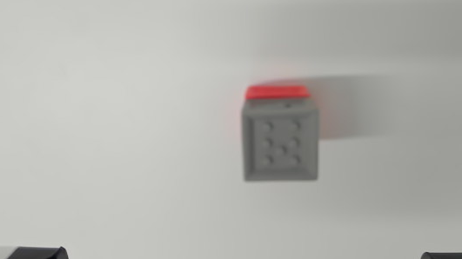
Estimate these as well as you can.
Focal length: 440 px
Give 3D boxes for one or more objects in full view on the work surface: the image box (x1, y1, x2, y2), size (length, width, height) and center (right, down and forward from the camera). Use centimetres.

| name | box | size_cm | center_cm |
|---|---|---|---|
| gray and red block | [242, 85, 319, 181] | [6.1, 5.4, 10.4] | [4.0, -0.3, 36.4] |

